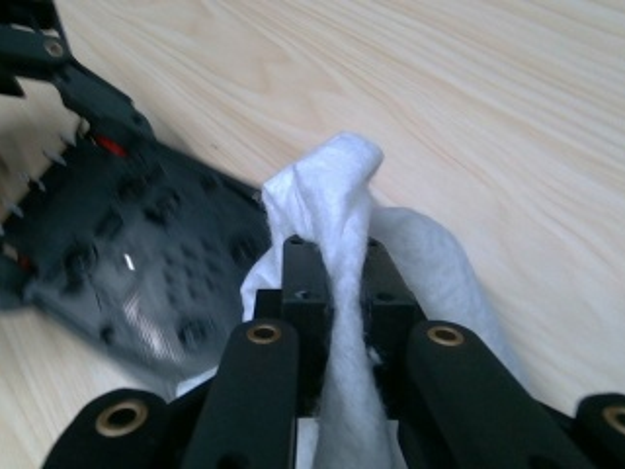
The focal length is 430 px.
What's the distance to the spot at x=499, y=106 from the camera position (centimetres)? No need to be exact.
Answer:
around 17 centimetres
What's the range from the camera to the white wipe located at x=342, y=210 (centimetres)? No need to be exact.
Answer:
around 9 centimetres
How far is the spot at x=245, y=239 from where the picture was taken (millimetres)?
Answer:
around 113 millimetres
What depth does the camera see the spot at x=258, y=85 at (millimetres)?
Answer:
around 210 millimetres
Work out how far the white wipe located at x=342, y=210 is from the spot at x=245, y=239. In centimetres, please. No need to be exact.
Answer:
around 3 centimetres
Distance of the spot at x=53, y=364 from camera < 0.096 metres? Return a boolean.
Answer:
false
